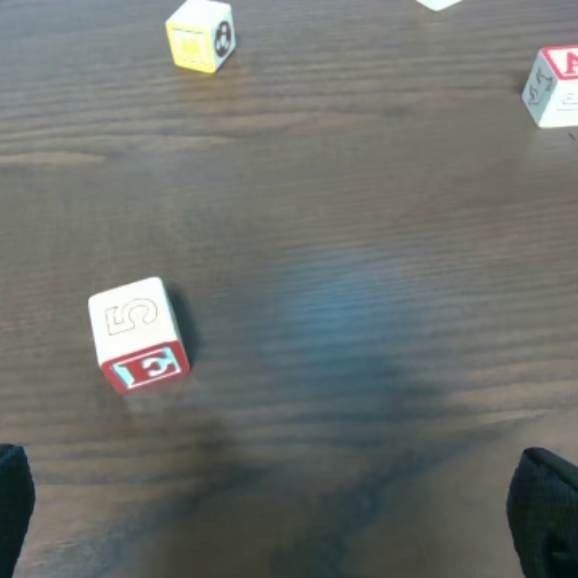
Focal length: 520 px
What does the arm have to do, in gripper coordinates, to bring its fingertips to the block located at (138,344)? Left: 4.5 cm / down: 2.8 cm / forward: 8.9 cm.
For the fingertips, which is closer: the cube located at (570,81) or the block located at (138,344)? The block.
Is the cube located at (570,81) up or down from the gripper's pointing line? Up.
